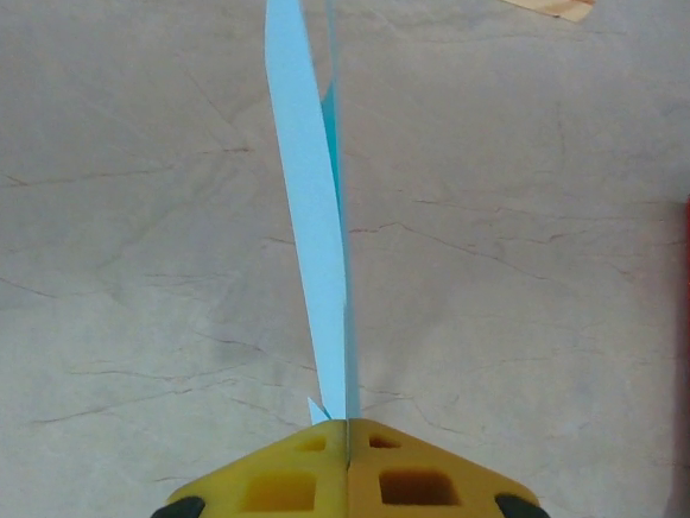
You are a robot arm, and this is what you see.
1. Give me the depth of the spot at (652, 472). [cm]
25.0
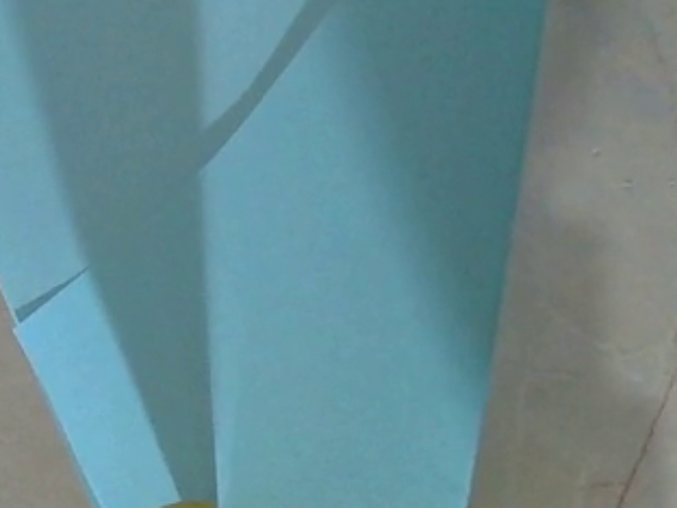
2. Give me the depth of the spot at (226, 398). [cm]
9.0
